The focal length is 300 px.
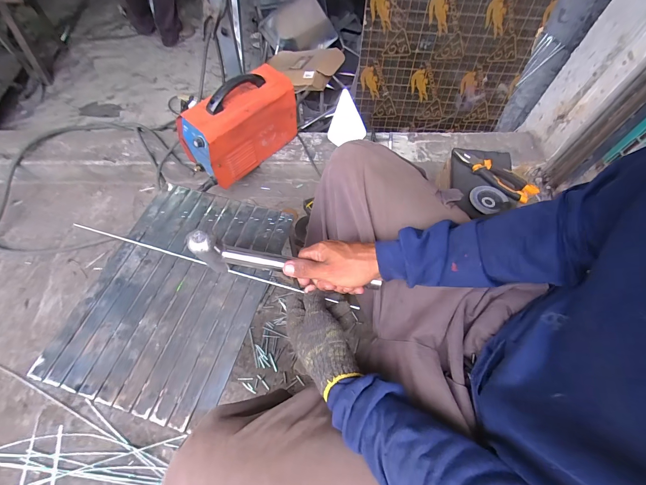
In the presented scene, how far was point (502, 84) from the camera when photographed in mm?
1018

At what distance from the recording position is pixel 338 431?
0.318 metres

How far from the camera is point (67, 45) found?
5.994ft

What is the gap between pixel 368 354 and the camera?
0.439 meters

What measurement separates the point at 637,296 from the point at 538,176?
3.345ft

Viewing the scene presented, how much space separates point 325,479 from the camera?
10.88 inches

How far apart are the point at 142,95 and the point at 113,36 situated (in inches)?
23.49

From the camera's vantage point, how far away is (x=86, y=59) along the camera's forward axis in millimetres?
1763

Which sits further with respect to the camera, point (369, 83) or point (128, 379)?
point (369, 83)

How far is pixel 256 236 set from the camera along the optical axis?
1.650 ft

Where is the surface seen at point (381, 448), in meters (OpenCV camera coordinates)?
(0.056, 0.195, 0.282)

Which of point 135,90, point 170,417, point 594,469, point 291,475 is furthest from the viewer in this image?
point 135,90

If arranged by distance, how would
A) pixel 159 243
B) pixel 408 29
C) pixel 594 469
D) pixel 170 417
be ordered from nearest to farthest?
pixel 594 469
pixel 170 417
pixel 159 243
pixel 408 29

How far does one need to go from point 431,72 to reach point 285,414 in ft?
3.531

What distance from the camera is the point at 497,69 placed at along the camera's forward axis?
980 mm

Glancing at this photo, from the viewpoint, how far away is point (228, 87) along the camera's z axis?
77.3 centimetres

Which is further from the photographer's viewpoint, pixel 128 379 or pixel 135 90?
pixel 135 90

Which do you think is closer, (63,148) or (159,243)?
(159,243)

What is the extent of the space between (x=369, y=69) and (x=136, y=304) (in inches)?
37.30

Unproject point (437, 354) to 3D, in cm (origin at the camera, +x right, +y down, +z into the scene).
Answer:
(14.7, 14.3, 38.2)

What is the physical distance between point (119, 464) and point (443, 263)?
0.813 metres

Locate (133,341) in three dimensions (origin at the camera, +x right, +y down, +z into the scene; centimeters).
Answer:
(-26.6, 13.9, 41.7)

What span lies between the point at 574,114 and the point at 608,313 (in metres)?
0.953
